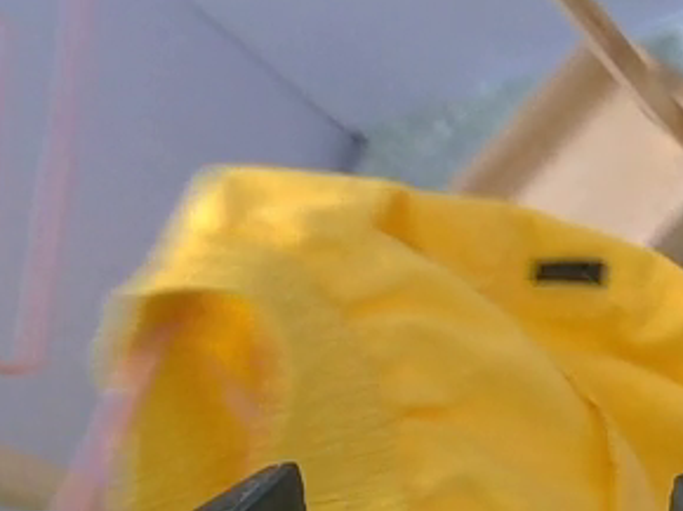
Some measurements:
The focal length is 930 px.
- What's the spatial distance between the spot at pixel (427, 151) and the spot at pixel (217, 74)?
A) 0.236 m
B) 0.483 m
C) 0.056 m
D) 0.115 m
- A
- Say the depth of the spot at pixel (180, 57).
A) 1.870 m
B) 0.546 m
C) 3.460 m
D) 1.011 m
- D
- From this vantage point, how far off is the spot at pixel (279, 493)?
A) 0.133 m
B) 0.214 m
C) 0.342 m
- A
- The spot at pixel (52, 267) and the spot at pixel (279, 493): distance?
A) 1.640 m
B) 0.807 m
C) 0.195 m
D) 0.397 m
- B
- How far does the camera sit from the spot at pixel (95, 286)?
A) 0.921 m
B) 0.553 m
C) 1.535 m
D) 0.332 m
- A
